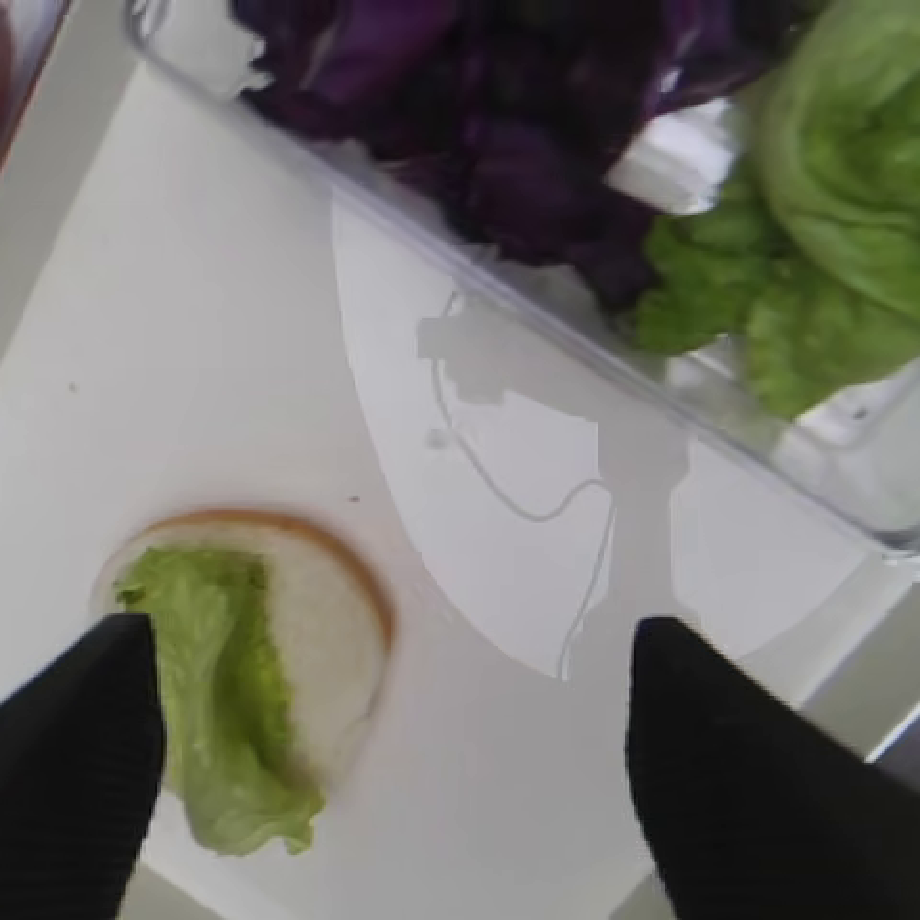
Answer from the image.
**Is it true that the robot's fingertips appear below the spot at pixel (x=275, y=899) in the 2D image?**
no

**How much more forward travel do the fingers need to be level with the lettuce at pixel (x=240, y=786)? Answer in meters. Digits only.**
0.091

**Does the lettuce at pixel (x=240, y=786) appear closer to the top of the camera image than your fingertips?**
no

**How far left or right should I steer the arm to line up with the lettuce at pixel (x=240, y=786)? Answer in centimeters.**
left 3.9

